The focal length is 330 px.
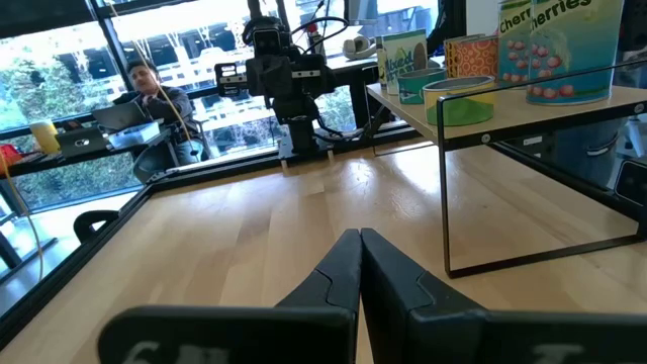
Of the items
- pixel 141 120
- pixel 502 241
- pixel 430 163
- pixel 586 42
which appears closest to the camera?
pixel 586 42

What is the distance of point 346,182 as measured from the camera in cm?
61.3

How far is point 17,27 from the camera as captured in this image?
3242 millimetres

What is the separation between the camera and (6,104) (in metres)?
3.120

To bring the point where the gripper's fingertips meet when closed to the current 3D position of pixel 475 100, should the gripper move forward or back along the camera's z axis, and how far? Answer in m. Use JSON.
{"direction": "forward", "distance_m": 0.181}

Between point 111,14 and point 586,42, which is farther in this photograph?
point 111,14

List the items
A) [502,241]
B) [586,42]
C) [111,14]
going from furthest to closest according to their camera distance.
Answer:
1. [111,14]
2. [502,241]
3. [586,42]

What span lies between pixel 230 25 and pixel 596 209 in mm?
3480

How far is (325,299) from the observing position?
0.060 meters

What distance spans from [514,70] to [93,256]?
667mm

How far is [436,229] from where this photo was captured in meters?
0.419

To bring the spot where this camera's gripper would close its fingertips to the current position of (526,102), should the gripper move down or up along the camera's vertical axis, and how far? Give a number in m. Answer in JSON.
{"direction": "up", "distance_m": 0.102}

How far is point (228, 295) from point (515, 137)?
0.336 metres

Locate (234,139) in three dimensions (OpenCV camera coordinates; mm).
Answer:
(-928, -464, 3284)

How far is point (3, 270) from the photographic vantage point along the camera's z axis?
2564mm

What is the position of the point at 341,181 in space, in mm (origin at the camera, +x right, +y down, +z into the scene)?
(28, -7, 623)

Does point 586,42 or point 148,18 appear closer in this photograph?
point 586,42

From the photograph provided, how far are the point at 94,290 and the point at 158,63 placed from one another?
3469mm

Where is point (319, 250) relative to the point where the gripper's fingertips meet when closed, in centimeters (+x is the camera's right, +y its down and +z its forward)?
(-1.9, 6.5, 31.4)

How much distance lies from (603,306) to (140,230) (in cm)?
65.0

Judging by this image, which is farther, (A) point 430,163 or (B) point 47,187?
(B) point 47,187

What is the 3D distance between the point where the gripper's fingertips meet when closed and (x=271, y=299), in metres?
0.275

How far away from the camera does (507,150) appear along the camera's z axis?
595 mm

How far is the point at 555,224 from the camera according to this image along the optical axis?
0.380 meters

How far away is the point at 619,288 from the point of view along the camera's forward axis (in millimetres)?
284

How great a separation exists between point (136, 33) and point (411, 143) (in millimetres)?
3527

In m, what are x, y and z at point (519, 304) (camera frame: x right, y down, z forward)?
(0.171, 0.106, 0.288)
